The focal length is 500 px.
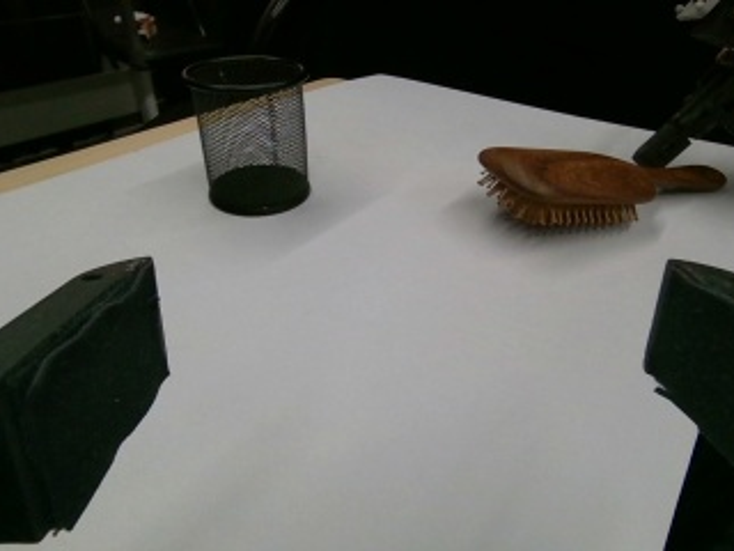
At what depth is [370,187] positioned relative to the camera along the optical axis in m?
0.43

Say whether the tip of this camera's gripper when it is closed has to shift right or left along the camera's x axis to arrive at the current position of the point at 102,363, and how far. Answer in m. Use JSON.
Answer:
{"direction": "left", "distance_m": 0.050}

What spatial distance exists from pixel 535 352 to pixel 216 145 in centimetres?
25.9

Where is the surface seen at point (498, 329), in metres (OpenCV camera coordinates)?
(0.076, 0.031, 0.286)

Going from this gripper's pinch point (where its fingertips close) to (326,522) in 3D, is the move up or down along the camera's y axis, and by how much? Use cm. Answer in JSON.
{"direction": "down", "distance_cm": 9.5}

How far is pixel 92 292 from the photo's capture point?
76 mm

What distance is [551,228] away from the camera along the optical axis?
1.245 ft

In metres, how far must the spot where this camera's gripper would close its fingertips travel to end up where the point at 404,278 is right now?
0.21

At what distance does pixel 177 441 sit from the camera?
0.22m

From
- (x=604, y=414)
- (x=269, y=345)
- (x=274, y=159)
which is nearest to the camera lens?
(x=604, y=414)

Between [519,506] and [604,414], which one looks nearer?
[519,506]

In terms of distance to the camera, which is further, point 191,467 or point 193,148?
point 193,148

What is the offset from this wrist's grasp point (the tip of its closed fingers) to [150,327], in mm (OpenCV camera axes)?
(-49, 7, -24)

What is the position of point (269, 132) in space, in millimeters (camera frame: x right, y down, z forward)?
(-69, -102, 355)

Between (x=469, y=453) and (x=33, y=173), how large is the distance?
1.536 ft

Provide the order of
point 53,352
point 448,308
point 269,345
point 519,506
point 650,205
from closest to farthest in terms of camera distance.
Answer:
point 53,352 < point 519,506 < point 269,345 < point 448,308 < point 650,205

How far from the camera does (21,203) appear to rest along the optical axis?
1.316 feet

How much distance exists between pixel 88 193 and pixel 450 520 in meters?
0.38

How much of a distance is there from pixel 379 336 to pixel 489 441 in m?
0.09

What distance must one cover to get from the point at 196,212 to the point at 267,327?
0.15m

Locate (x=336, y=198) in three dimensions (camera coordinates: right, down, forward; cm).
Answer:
(-2.6, -6.4, 41.4)

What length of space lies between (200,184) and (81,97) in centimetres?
157.4

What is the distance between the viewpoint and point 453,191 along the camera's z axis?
42.7cm

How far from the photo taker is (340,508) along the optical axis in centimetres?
19.9

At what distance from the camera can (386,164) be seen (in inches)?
18.61

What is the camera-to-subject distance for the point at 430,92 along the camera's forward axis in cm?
66.3

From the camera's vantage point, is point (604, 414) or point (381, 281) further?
point (381, 281)
